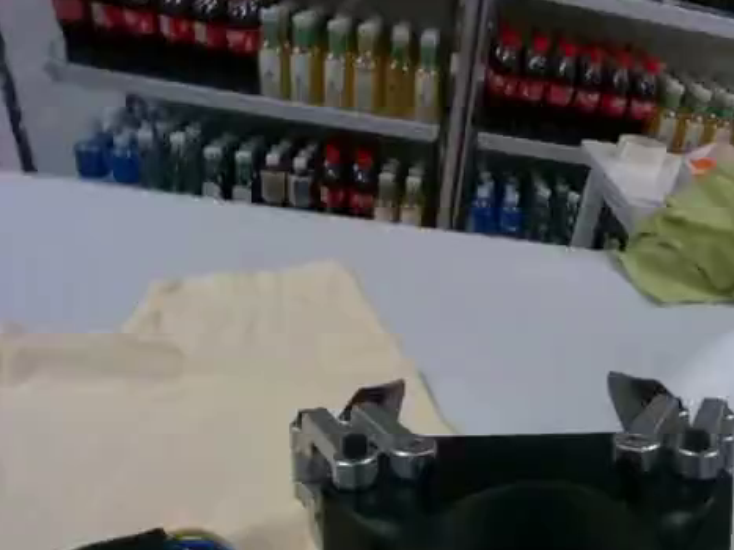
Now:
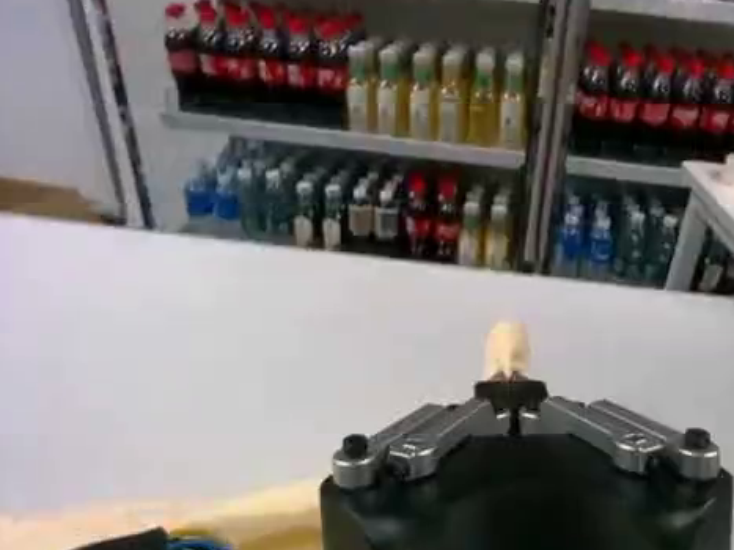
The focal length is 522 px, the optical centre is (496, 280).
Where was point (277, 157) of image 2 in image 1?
[181, 121]
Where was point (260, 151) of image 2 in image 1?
[162, 113]
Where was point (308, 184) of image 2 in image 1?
[217, 149]
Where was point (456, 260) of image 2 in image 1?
hidden
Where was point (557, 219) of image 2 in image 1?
[469, 192]
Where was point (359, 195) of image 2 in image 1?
[271, 162]
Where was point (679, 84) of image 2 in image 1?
[583, 69]
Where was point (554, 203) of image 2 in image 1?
[466, 177]
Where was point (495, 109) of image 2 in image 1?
[410, 82]
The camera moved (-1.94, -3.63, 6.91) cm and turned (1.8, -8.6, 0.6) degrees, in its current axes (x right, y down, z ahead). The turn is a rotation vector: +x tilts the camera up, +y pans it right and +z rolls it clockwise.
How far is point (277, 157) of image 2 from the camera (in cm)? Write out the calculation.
Match in image 1: (181, 121)
Lens distortion: small
Corrected for the turn = (181, 121) rotated by (-1.8, 8.6, -0.6) degrees = (280, 152)
Shift in y = 152 - 157 = -5 px, too small to triangulate
Depth ~ 145.2 cm
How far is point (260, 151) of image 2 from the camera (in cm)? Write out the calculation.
Match in image 1: (162, 113)
Lens distortion: small
Corrected for the turn = (162, 113) rotated by (-1.8, 8.6, -0.6) degrees = (264, 146)
Shift in y = 146 - 151 = -5 px, too small to triangulate
Depth ~ 149.4 cm
